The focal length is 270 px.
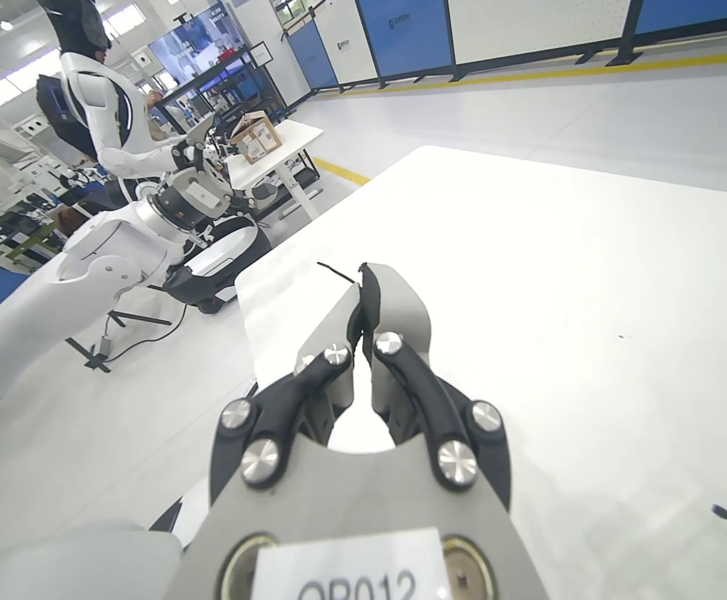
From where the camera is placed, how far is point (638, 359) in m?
0.227

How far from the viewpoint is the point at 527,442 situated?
0.221 meters

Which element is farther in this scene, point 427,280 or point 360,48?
point 360,48

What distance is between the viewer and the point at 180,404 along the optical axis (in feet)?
4.590

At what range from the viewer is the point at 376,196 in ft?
1.884

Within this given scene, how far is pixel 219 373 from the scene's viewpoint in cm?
142.6

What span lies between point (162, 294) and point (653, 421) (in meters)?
3.067

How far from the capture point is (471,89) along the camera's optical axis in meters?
2.262

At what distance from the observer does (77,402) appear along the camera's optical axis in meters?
1.819

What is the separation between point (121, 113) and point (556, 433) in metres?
1.749

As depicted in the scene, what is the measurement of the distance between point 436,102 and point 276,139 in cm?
174.2

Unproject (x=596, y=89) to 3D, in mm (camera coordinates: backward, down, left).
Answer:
(-1565, -1198, -1394)

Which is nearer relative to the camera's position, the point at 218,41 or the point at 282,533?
the point at 282,533

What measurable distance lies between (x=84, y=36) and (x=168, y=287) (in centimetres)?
117.0

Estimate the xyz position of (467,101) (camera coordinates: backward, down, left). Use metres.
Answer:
(-2.158, -1.550, -0.836)

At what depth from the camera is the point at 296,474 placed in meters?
0.059

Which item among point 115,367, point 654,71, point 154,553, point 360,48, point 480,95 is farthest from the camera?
point 360,48

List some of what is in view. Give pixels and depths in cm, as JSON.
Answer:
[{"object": "white counter", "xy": [539, 256], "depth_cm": 32.8}]
